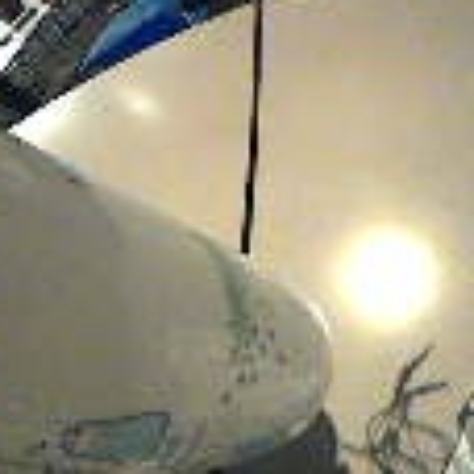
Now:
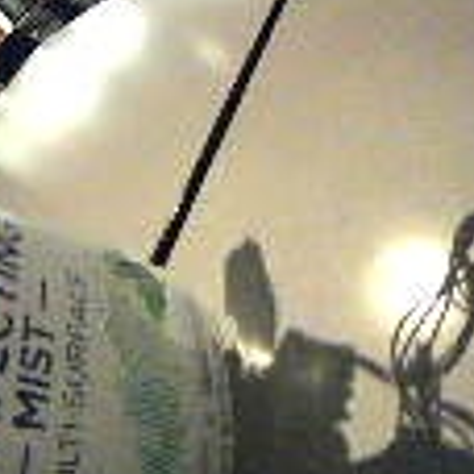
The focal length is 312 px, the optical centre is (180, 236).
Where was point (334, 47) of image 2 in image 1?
[309, 167]
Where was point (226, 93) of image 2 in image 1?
[241, 213]
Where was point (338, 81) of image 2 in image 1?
[319, 197]
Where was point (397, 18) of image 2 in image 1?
[348, 134]
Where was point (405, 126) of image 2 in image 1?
[367, 228]
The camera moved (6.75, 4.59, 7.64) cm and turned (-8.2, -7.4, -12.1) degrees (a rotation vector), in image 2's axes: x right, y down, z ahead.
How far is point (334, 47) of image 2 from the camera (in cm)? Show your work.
In image 1: (309, 167)
Lens distortion: too large to triangulate
Depth ≈ 15.7 cm
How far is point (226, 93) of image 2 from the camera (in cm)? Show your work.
In image 1: (241, 213)
Lens distortion: too large to triangulate
Depth ≈ 18.2 cm
